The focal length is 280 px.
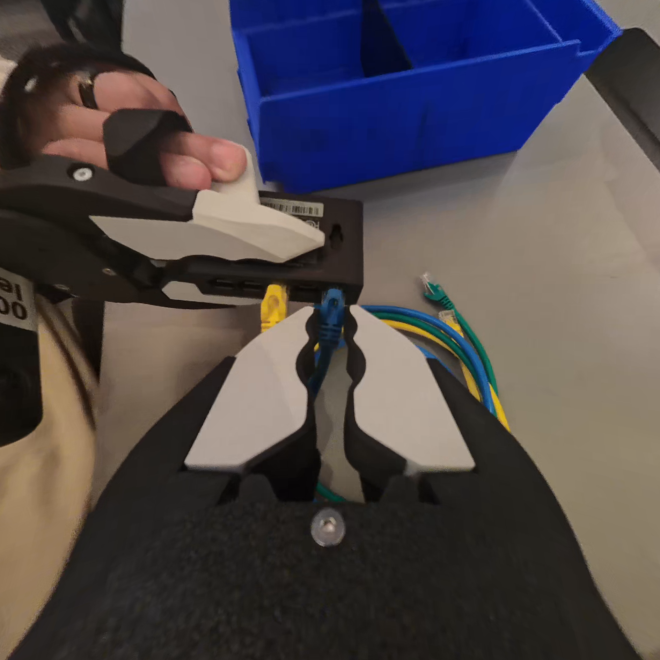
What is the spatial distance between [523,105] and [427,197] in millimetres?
105

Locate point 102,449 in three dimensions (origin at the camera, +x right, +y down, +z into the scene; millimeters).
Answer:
(-178, 94, 221)

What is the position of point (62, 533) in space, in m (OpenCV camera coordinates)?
(-0.216, 0.165, 0.228)

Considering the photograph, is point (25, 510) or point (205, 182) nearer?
point (205, 182)

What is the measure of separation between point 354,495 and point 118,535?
0.186m

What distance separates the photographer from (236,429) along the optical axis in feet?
0.232

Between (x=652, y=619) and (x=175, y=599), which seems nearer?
(x=175, y=599)

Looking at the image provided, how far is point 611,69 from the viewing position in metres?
0.354

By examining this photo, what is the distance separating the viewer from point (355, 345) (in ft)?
0.329

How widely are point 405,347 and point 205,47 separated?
531 mm

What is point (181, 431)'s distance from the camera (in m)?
0.070

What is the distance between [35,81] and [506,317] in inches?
12.87

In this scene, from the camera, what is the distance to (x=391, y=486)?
0.190ft

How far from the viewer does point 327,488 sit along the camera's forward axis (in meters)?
0.208

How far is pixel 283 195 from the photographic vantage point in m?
0.150

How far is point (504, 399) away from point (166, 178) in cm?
26.4

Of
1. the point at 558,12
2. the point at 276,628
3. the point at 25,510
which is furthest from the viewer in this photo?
the point at 558,12

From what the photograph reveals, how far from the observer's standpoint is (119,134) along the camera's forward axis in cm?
10.6

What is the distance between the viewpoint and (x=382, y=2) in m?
0.316

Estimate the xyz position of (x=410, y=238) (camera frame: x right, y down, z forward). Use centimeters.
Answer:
(8.1, -9.1, 28.0)

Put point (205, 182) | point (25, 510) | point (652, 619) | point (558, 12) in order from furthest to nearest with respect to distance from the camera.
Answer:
1. point (558, 12)
2. point (25, 510)
3. point (652, 619)
4. point (205, 182)

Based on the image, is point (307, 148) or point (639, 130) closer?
point (307, 148)

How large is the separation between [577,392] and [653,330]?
0.095 metres
